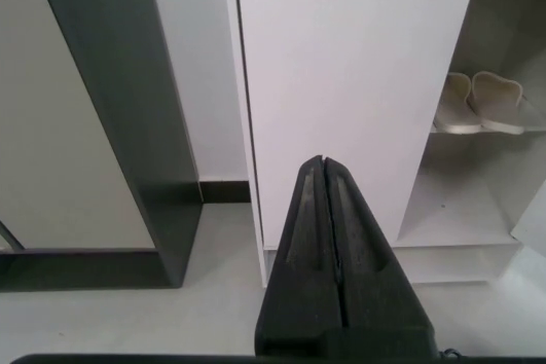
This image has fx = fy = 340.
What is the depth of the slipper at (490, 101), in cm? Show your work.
True size ≈ 7.3 cm
Opposite edges: (470, 98), (517, 105)
Size in pixels = √((517 − 470)² + (105 − 98)²) = 48 px
Depth = focal length × true size ÷ size in pixels = 340 × 7.3 ÷ 48 = 51.7 cm
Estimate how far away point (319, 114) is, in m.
0.44
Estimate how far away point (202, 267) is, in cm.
75.5
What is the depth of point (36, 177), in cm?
50.3
